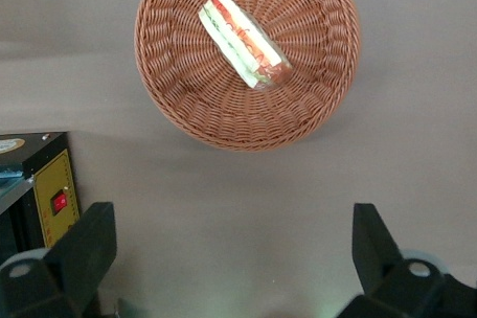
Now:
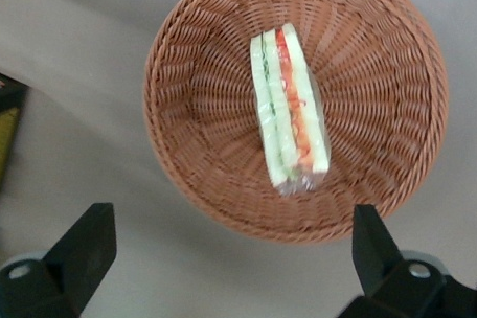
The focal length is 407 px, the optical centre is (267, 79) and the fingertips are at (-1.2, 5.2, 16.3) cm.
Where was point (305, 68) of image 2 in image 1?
[240, 10]
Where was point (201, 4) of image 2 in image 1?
[152, 6]
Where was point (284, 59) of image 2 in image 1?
[223, 12]
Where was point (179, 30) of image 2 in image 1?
[147, 31]
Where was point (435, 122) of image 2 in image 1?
[344, 2]
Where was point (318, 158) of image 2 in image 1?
[271, 57]
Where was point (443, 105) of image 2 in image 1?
out of view
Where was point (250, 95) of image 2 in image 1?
[219, 53]
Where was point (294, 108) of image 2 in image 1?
[243, 36]
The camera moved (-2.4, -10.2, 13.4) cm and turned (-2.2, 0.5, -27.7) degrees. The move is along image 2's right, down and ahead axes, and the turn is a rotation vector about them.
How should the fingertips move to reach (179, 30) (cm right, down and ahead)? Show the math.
In image 1: (147, 31)
Lens distortion: small
Corrected for the turn = (147, 31) rotated by (2.2, -0.5, 27.7) degrees = (183, -36)
Disparity in y = -36 − 30 = -66 px
Pixels from centre = -36 − 79 = -115 px
Depth = (focal length × move down − pixels from centre × move ahead) / disparity = (407 × (-10.2) − (-115) × 13.4) / (-66) = (-4151.4 − (-1541)) / (-66) = -2610.4 / (-66) = 39.6 cm
Right of the camera = (x − centre x) × depth / focal length = (179 − 267) × 39.6 / 407 = -8.6 cm
Down from the camera = (y − centre y) × depth / focal length = (30 − 79) × 39.6 / 407 = -4.8 cm
Offset = (right, down, depth) − fingertips = (-8.6, -4.8, 39.6) − (-1.2, 5.2, 16.3) = (-7.4, -10.0, 23.3) cm
Between the fingers? no
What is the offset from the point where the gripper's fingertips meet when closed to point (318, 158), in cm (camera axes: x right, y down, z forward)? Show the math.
In image 1: (271, 57)
Lens distortion: small
Corrected for the turn = (271, 57) rotated by (2.2, -0.5, 27.7) degrees = (281, 45)
Disparity in y = 45 − 158 = -113 px
Pixels from centre = 45 − 79 = -34 px
Depth = (focal length × move down − pixels from centre × move ahead) / disparity = (407 × (-10.2) − (-34) × 13.4) / (-113) = (-4151.4 − (-455.6)) / (-113) = -3695.8 / (-113) = 32.7 cm
Right of the camera = (x − centre x) × depth / focal length = (318 − 267) × 32.7 / 407 = 4.1 cm
Down from the camera = (y − centre y) × depth / focal length = (158 − 79) × 32.7 / 407 = 6.3 cm
Offset = (right, down, depth) − fingertips = (4.1, 6.3, 32.7) − (-1.2, 5.2, 16.3) = (5.3, 1.1, 16.4) cm
Between the fingers? no
